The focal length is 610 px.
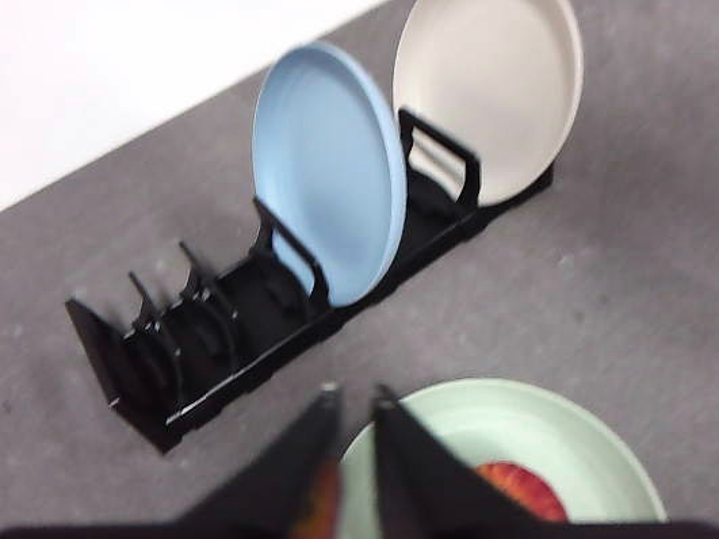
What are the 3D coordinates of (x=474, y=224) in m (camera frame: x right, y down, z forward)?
(0.100, -0.039, 0.535)

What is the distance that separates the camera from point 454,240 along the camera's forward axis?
53.2 cm

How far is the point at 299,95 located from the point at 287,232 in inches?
4.33

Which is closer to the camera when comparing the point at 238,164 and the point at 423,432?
the point at 423,432

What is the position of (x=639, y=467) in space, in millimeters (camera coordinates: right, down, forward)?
(165, 117, 364)

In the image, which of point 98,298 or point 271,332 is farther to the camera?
point 98,298

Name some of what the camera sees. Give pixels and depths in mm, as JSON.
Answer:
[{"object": "plate", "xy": [550, 431], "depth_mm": 401}]

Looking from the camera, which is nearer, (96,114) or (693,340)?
(693,340)

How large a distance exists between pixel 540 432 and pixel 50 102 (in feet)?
1.974

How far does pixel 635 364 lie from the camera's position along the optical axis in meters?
0.437

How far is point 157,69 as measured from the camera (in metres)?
0.719

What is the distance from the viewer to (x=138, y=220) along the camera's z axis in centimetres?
65.8

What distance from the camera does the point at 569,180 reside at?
1.851 ft

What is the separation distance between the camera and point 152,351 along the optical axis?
506 mm

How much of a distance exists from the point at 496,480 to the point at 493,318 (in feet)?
0.554

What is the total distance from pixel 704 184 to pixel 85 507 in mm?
558

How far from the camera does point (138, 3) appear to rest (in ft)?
2.182

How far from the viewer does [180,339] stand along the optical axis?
517 mm
